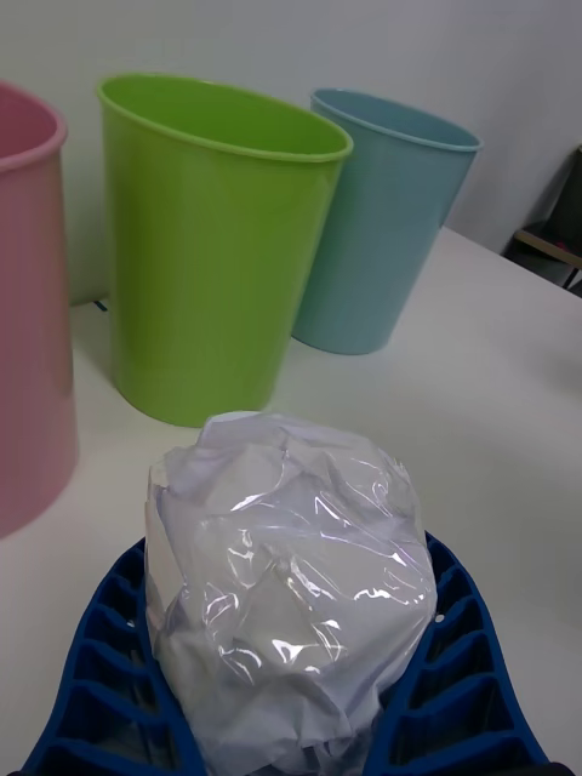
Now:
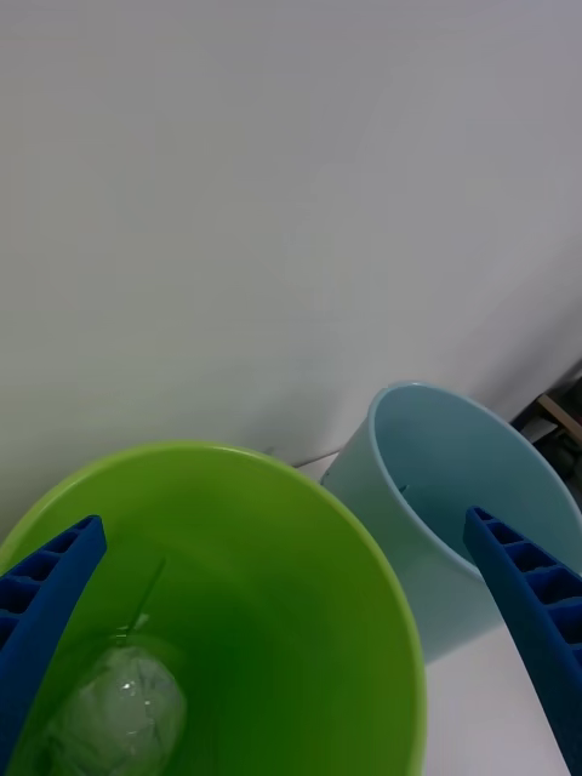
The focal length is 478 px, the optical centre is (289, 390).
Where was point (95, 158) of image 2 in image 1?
out of view
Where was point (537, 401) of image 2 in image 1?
[515, 238]
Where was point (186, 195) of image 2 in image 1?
out of view
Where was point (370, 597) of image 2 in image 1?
[322, 143]
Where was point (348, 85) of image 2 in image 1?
out of view
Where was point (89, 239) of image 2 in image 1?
out of view
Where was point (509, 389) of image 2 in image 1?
[477, 208]
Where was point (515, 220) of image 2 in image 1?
out of view
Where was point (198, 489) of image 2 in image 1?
[203, 122]
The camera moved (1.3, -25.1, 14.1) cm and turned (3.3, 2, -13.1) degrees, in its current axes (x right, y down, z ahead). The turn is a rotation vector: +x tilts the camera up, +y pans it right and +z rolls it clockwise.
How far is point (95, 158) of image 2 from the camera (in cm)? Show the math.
Same point in image 1: out of view, so can't triangulate
Estimated depth ~ 18.7 cm
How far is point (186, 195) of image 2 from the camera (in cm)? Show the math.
Same point in image 1: out of view, so can't triangulate
Estimated depth ~ 22.3 cm
